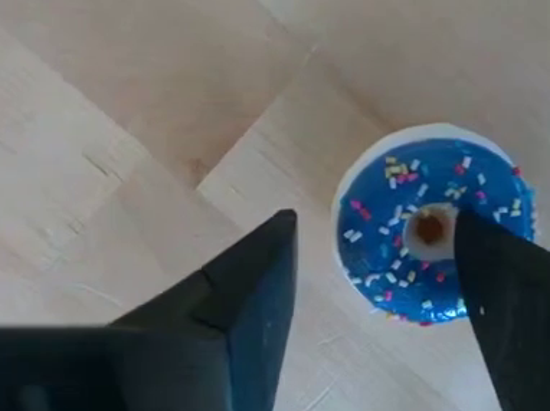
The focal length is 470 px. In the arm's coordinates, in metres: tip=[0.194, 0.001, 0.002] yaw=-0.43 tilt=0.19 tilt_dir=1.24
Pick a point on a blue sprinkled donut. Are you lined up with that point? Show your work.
Blue sprinkled donut: pixel (405, 226)
Going straight down, the gripper lands at: (384, 238)
Gap right in the picture ≈ 0.003 m
Gap up in the picture ≈ 0.006 m
Picture right, in the arm's axes = (cos(yaw), sin(yaw)) = (cos(-0.43), sin(-0.43)) = (0.909, -0.417)
Picture up, in the arm's axes = (-sin(yaw), cos(yaw)) = (0.417, 0.909)
Move = gap right × picture right + gap up × picture up = 0.003 × (0.909, -0.417) + 0.006 × (0.417, 0.909) = (0.005, 0.004) m
Goal = tip + move = (0.194, 0.001) + (0.005, 0.004) = (0.199, 0.005) m
Distance to move = √(0.005² + 0.004²) = 0.006 m
Lined up (within 0.02 m)? 0.006 < 0.02, so yes
